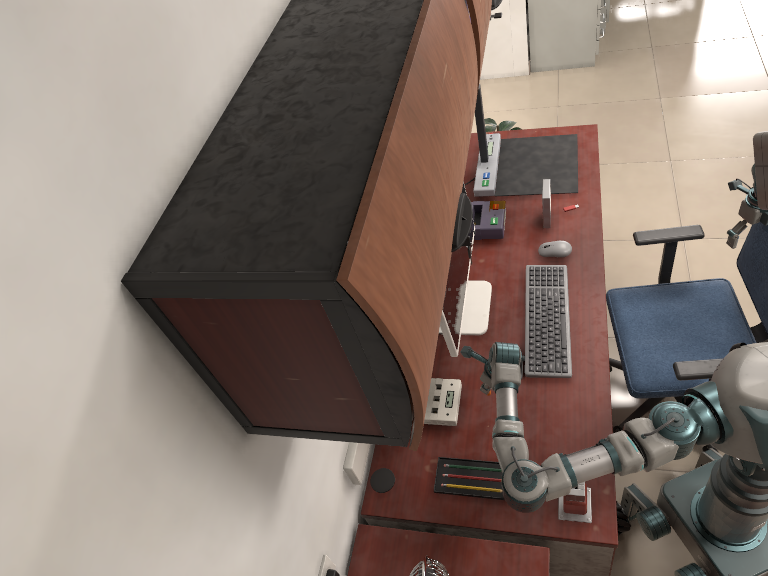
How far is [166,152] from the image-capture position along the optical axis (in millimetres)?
858

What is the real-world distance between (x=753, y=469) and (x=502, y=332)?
767mm

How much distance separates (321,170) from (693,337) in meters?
1.721

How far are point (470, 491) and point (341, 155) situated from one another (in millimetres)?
1100

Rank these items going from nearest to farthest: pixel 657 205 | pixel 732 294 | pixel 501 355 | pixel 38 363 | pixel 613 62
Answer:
1. pixel 38 363
2. pixel 501 355
3. pixel 732 294
4. pixel 657 205
5. pixel 613 62

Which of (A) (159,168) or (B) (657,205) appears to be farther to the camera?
(B) (657,205)

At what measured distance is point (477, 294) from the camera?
2031mm

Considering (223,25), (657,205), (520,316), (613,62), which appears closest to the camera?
(223,25)

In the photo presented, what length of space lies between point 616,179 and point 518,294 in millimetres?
1664

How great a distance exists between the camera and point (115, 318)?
2.500 feet

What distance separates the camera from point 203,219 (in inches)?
32.20

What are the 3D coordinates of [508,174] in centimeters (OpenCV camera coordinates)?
(49.8, -45.4, 239.8)

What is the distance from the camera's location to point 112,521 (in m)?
0.758

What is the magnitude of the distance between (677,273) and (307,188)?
2495 mm

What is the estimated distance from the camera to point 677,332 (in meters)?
2.094

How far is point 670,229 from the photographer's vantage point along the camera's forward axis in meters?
2.134

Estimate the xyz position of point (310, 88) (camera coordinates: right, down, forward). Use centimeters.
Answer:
(-12.1, -32.8, 98.5)

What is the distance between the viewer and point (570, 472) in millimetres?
1267

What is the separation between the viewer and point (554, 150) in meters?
2.431

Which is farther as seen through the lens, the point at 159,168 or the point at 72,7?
the point at 159,168

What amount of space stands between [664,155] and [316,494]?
288.2 cm

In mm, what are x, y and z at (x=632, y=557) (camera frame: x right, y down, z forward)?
(866, 939, 2090)

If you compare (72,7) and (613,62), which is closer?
(72,7)
